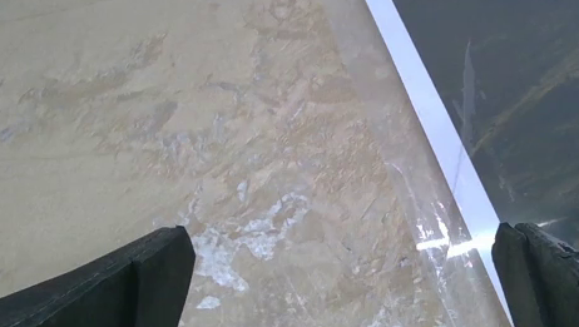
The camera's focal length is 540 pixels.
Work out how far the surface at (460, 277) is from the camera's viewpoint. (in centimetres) I'd say 18.3 cm.
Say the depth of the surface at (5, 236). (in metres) It's 0.240 m away.
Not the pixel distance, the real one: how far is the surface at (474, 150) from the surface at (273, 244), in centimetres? ~8.6 cm
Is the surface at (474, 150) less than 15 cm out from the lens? No
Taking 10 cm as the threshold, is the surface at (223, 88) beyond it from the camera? Yes
